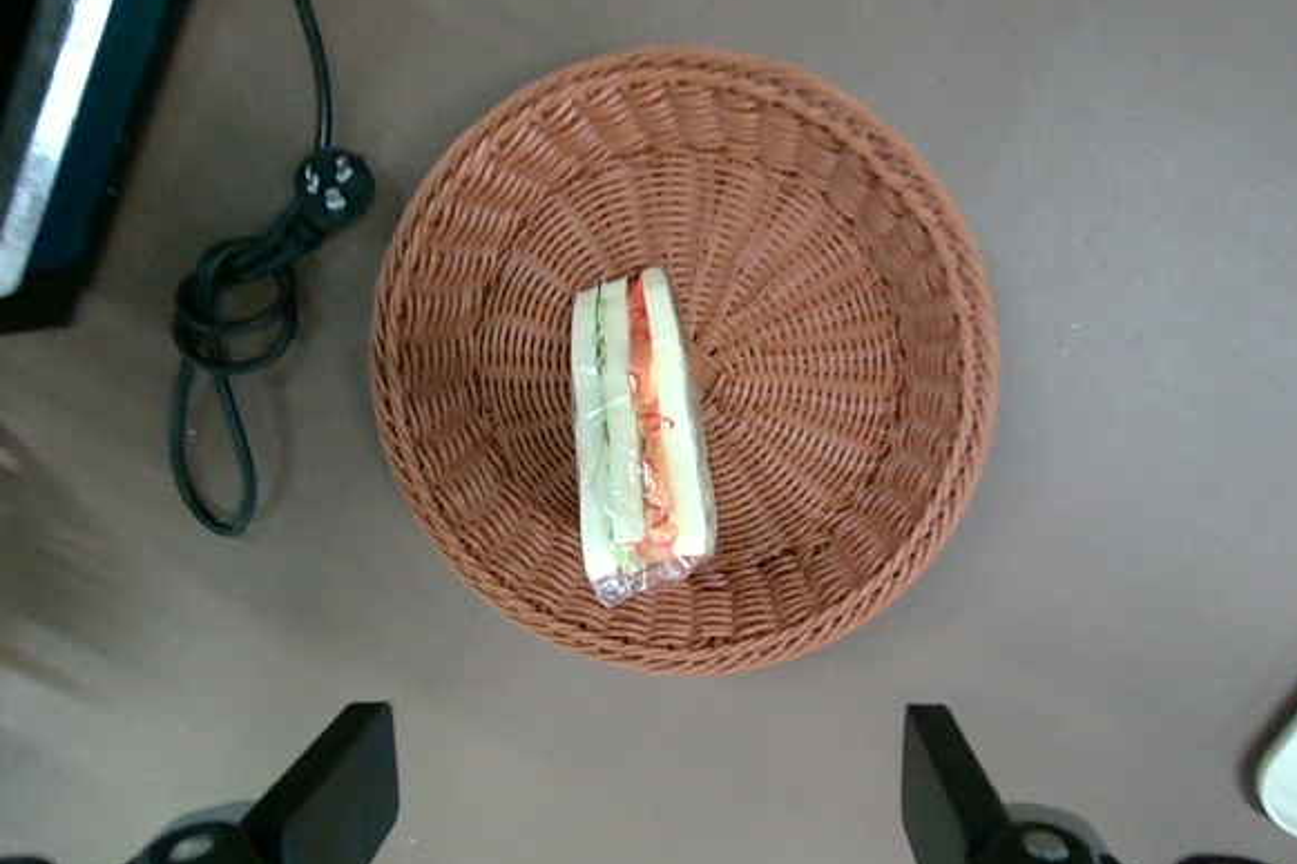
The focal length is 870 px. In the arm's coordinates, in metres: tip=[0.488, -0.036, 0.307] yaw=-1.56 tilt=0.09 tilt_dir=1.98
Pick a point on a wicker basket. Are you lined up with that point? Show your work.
Wicker basket: pixel (815, 251)
Going straight down, the gripper lands at: (739, 431)
Error right in the image ≈ 0.038 m
Error up in the image ≈ 0.090 m
Image right, in the arm's axes = (cos(yaw), sin(yaw)) = (cos(-1.56), sin(-1.56)) = (0.011, -1.000)
Image up, in the arm's axes = (-sin(yaw), cos(yaw)) = (1.000, 0.011)
Move = error right * image right + error up * image up = 0.038 * (0.011, -1.000) + 0.090 * (1.000, 0.011) = (0.090, -0.037) m
Goal = tip + move = (0.488, -0.036) + (0.090, -0.037) = (0.578, -0.073) m
Length of the move = sqrt(0.090^2 + (-0.037)^2) = 0.097 m
Lined up (within 0.02 m)? 0.097 >= 0.02, so no
